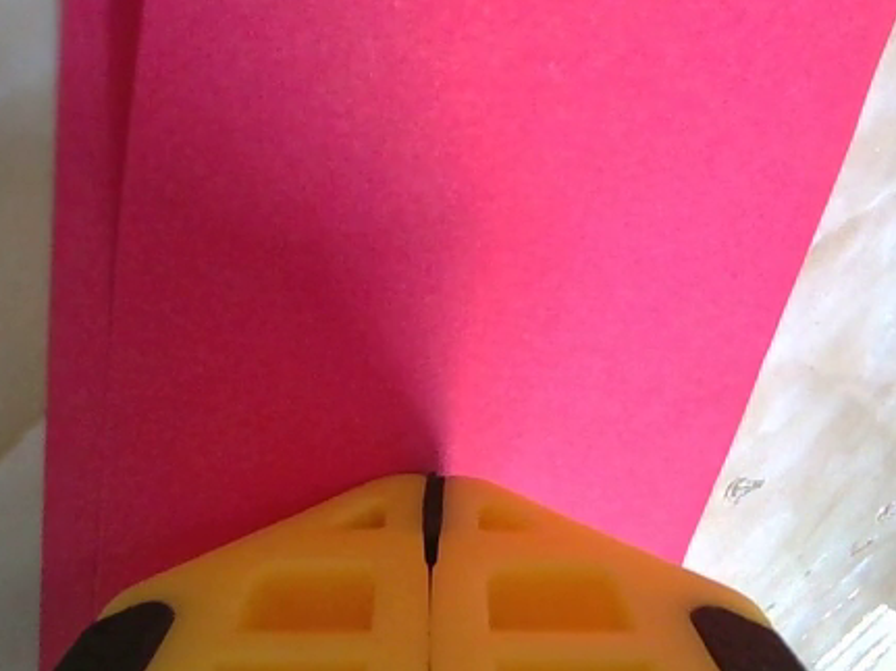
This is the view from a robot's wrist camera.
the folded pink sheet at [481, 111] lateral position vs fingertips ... 0.004 meters right.
